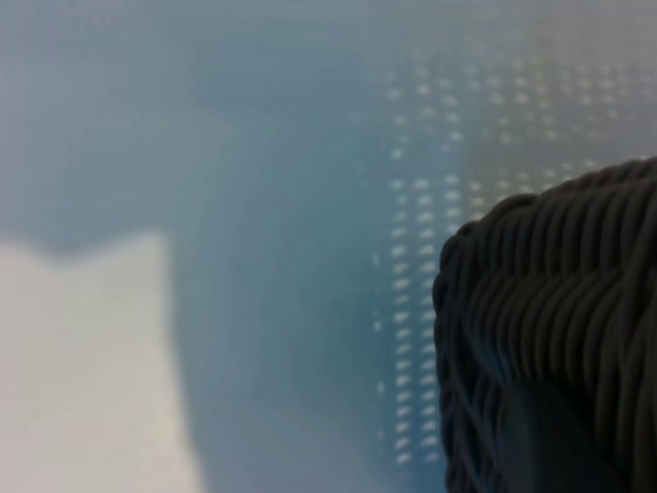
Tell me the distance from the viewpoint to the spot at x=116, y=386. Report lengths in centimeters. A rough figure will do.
15 cm
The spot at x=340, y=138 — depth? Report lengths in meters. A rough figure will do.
0.17 m
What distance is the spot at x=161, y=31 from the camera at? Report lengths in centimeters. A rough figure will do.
14 cm
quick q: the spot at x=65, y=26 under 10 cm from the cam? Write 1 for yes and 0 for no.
0
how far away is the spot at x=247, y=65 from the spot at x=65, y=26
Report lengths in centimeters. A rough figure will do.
4 cm
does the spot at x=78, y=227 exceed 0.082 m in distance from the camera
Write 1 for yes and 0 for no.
1
